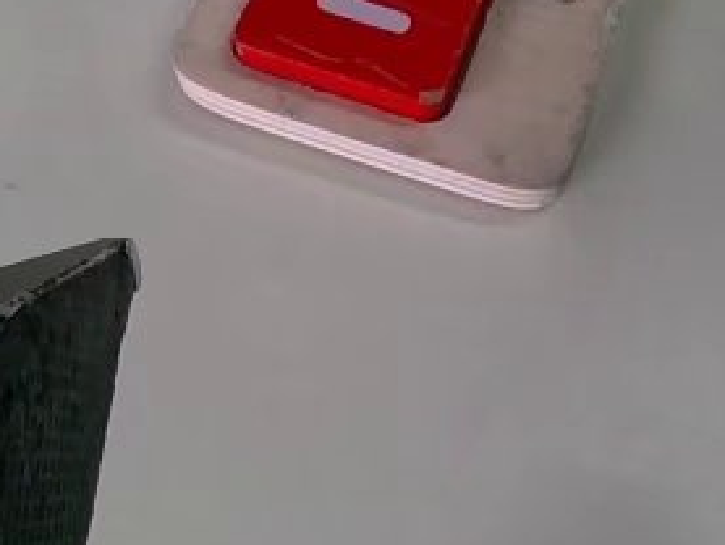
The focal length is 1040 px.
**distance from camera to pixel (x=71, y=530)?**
Around 8.6 centimetres.

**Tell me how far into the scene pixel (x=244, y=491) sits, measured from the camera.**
Around 13.1 centimetres.

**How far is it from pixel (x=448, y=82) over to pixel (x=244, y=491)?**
Around 5.9 centimetres.

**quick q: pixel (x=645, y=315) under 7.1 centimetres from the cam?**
Nope.

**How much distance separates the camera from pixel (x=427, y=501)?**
Around 13.1 centimetres.

